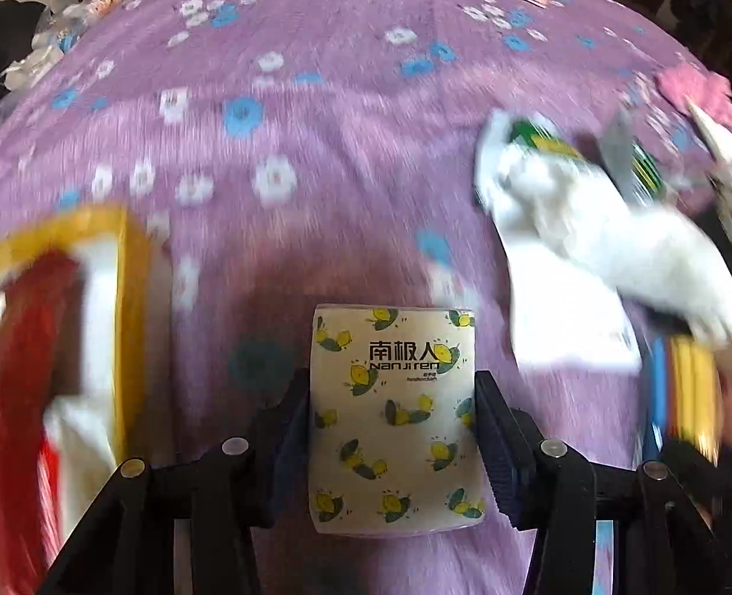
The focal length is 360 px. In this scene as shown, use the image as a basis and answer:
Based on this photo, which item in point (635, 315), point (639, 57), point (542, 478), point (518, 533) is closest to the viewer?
point (542, 478)

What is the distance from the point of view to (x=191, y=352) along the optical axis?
0.13 metres

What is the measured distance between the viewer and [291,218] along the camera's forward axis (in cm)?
15.0

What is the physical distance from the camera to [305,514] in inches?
4.35

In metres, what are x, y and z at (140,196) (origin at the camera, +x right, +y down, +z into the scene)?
(-0.116, -0.051, 0.154)

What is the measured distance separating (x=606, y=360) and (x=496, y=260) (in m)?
0.07

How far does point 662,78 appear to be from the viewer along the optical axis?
221 mm

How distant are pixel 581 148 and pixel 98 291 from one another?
0.27 m

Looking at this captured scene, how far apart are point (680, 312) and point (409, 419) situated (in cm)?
12.8

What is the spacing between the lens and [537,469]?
2.75 inches

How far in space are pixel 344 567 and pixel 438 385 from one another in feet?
0.25

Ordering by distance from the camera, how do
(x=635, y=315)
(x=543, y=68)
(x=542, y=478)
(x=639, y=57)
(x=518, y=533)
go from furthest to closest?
(x=639, y=57), (x=543, y=68), (x=635, y=315), (x=518, y=533), (x=542, y=478)

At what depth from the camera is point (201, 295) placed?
0.451 feet

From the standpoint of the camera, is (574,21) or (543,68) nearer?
(543,68)

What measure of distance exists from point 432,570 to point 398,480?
0.05m

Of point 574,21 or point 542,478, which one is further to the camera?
point 574,21

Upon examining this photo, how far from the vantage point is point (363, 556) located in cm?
10.5

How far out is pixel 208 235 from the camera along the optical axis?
14.7 cm

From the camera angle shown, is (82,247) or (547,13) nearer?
(82,247)

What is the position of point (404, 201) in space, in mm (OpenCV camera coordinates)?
(17, -42, 154)

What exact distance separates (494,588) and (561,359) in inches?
3.80

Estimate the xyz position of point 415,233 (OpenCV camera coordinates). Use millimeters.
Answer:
(21, -27, 149)

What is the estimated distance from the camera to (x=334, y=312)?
115 millimetres
